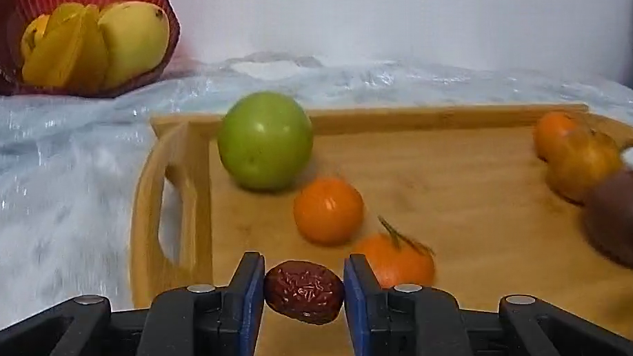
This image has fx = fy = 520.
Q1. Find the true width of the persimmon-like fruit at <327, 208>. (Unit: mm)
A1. 37 millimetres

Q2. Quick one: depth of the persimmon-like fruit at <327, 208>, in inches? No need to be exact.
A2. It's roughly 10 inches from the lens.

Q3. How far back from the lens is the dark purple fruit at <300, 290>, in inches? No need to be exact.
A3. Roughly 5 inches from the viewpoint.

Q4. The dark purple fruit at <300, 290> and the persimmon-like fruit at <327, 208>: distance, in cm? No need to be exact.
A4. I get 13 centimetres.

